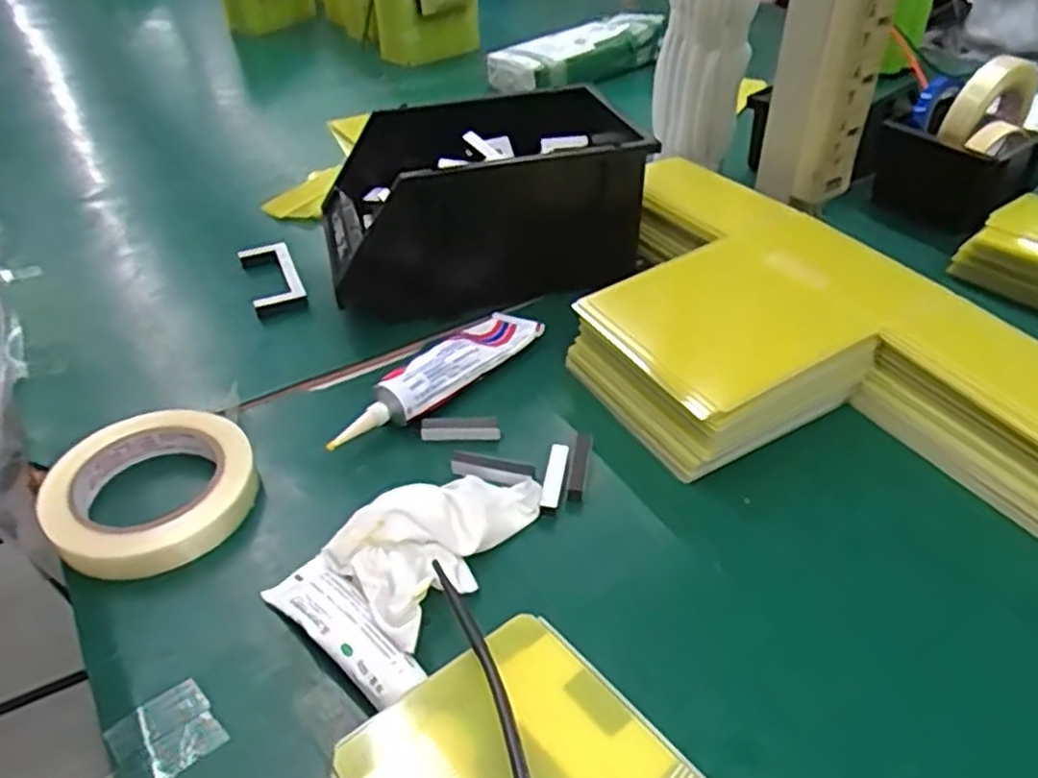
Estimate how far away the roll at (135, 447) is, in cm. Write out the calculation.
Opposite edges: (37, 494), (257, 494)
Physical size ≈ 13.2 cm
Apparent size = 257 - 37 = 220 px
Focal length ≈ 760 px
Distance = focal length · physical size / apparent size = 760 · 13.2 / 220 = 45.6 cm
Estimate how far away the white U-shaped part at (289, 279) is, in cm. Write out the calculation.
Opposite edges: (254, 246), (279, 311)
Physical size ≈ 5.9 cm
Apparent size = √((279 - 254)² + (311 - 246)²) = 70 px
Distance = focal length · physical size / apparent size = 760 · 5.9 / 70 = 64.1 cm
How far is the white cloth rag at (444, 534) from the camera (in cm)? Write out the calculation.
Opposite edges: (383, 632), (536, 481)
Physical size ≈ 11.9 cm
Apparent size = √((536 - 383)² + (632 - 481)²) = 215 px
Distance = focal length · physical size / apparent size = 760 · 11.9 / 215 = 42.1 cm
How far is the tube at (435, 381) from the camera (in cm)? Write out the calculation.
Opposite edges: (326, 448), (522, 317)
Physical size ≈ 16.5 cm
Apparent size = √((522 - 326)² + (448 - 317)²) = 236 px
Distance = focal length · physical size / apparent size = 760 · 16.5 / 236 = 53.1 cm
